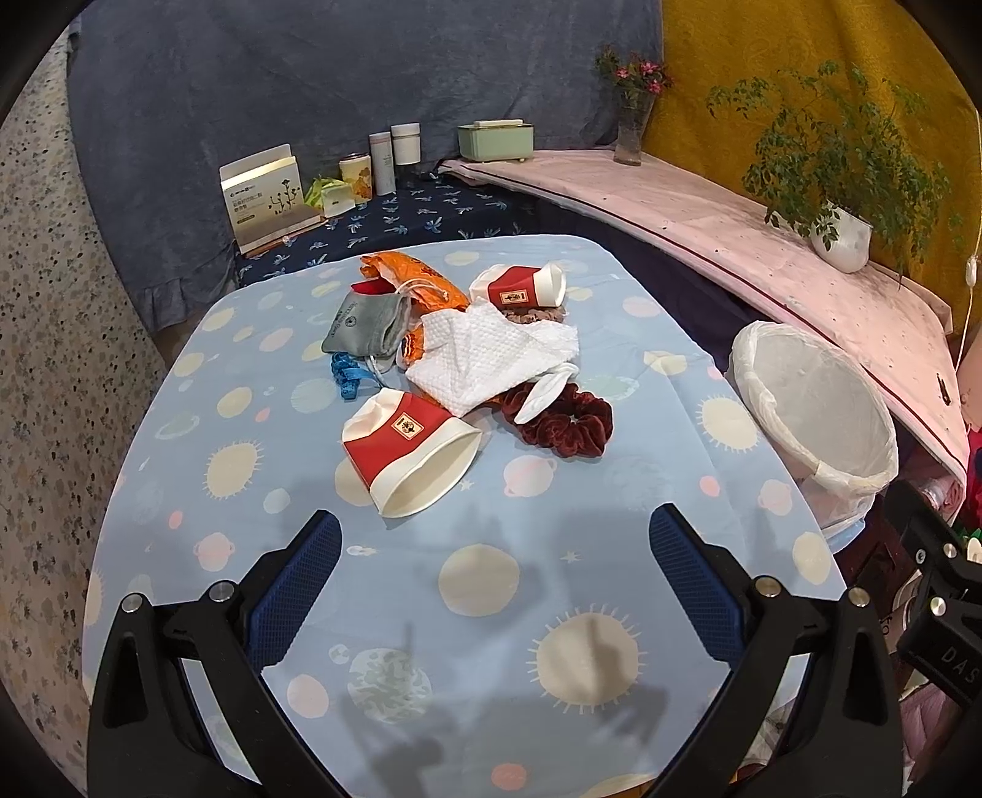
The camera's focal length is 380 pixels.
Query: Suppose a fan blew on the white bag near column 813, row 380 from the side that faces away from the centre of the picture. Which way would it get pushed, right or left?
Result: left
Query: If the arm must grab whichever item is horizontally nearer the left edge of the image, which does it take, the dark red scrunchie near column 574, row 425 or the red-and-white paper cup near column 407, row 447?
Result: the red-and-white paper cup
Query: If the robot grabbed the red-and-white paper cup near column 407, row 447 when it meant to grab the dark red scrunchie near column 574, row 425, did it err to the left or right?
Result: left
